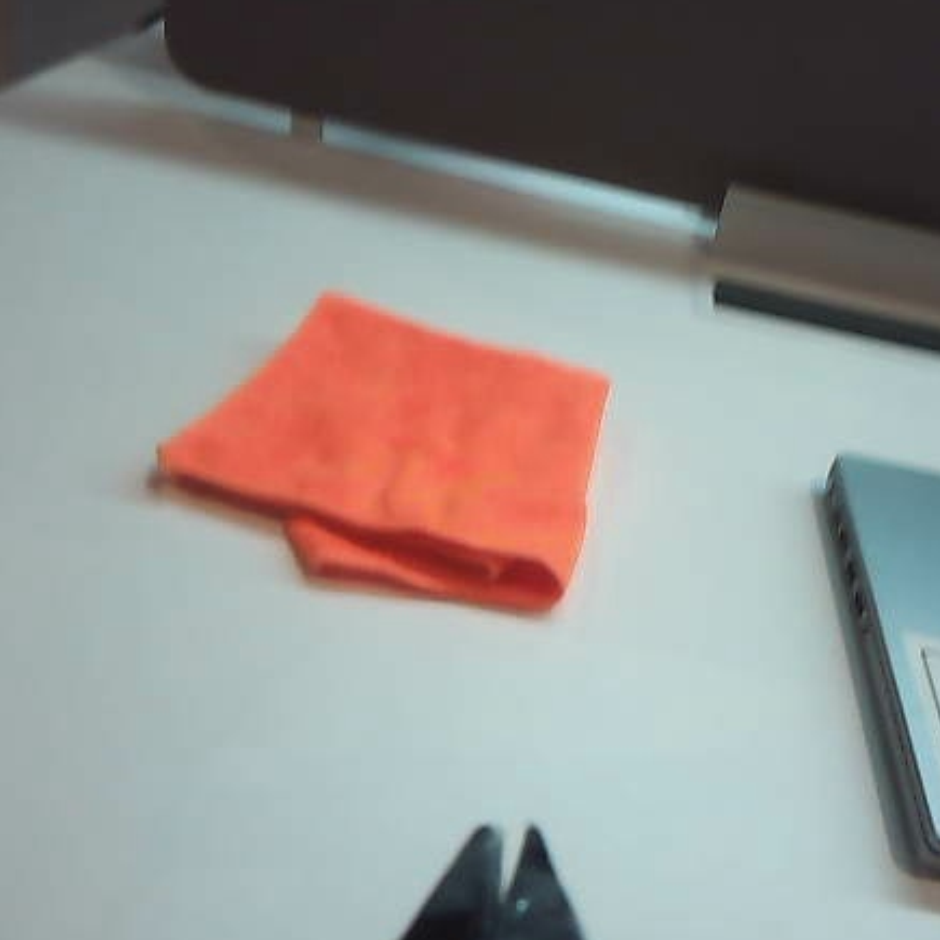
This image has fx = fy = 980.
The axial distance from the jaws to the folded bright orange rag @ (394, 452) is 30.8 cm.
Relative to the end effector, the folded bright orange rag @ (394, 452) falls on the left.
